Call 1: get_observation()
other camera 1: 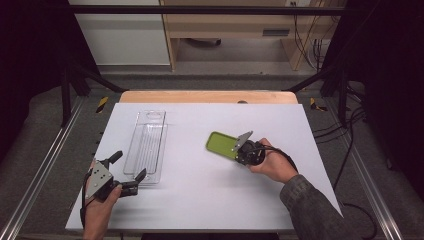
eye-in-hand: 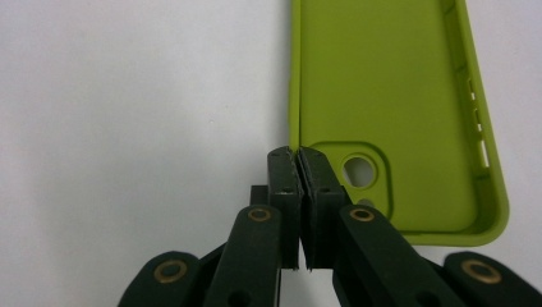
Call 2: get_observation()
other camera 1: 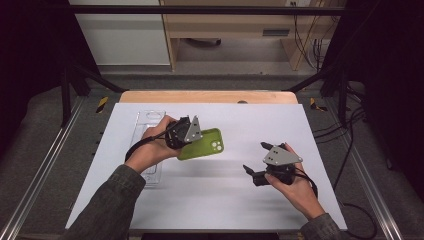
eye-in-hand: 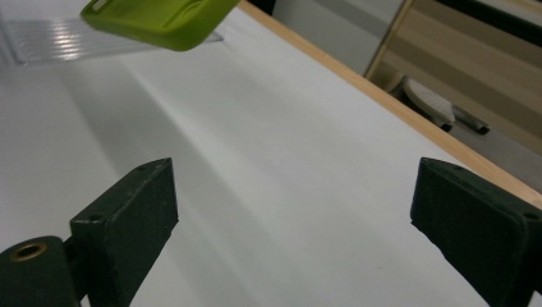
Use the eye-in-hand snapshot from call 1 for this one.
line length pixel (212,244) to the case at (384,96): 4 inches
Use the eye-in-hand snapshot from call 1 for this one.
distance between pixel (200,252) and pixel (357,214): 3 inches
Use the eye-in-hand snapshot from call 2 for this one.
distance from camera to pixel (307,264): 8 inches
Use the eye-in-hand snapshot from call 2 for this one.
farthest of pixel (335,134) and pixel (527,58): Pixel (527,58)
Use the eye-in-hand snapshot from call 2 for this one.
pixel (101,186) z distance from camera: 8 inches
